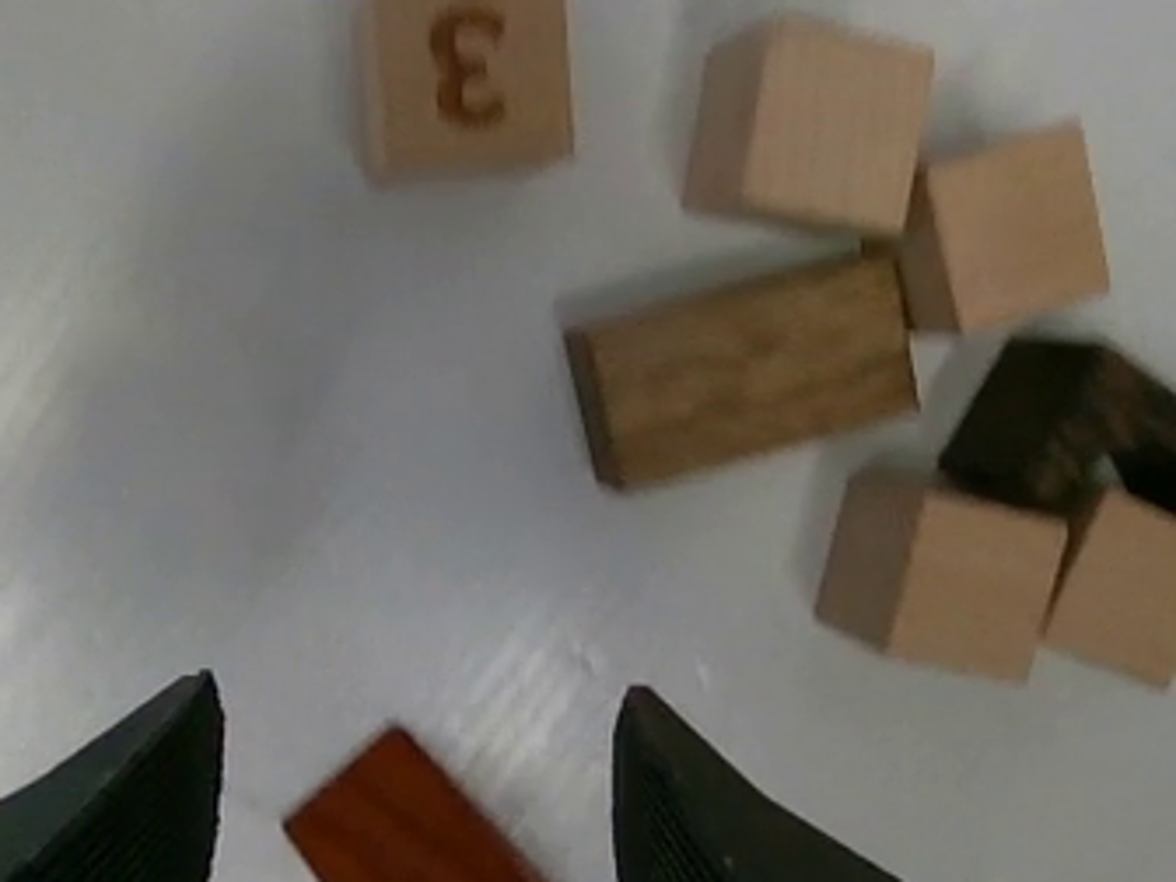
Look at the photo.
Prompt: The brown long block located at x=743, y=369 is where the red-brown block located at x=428, y=869 has to end up. Which way does it move, left or right?
Response: Right

Prompt: Up or down: where is the red-brown block located at x=428, y=869 in the image relative to the brown long block located at x=743, y=369?
Response: Down

Prompt: I'm curious, is the brown long block located at x=743, y=369 wider than 5 cm? Return a boolean.
Response: False

